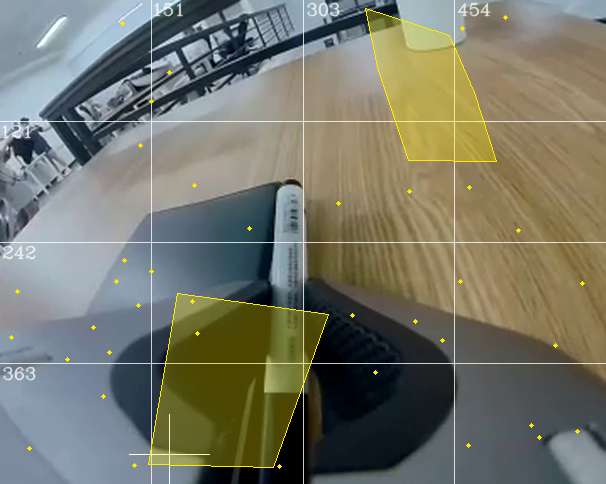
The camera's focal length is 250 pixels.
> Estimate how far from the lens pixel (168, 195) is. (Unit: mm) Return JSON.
{"result_mm": 268}
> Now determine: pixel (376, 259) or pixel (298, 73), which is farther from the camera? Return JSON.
{"result": "pixel (298, 73)"}
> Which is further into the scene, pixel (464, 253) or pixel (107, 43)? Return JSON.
{"result": "pixel (107, 43)"}
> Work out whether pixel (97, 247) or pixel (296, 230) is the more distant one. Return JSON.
{"result": "pixel (97, 247)"}
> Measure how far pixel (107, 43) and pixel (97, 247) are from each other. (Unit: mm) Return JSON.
{"result_mm": 6000}
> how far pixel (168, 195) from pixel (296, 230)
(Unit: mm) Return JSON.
{"result_mm": 210}
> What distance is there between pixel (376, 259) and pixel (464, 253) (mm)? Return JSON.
{"result_mm": 44}
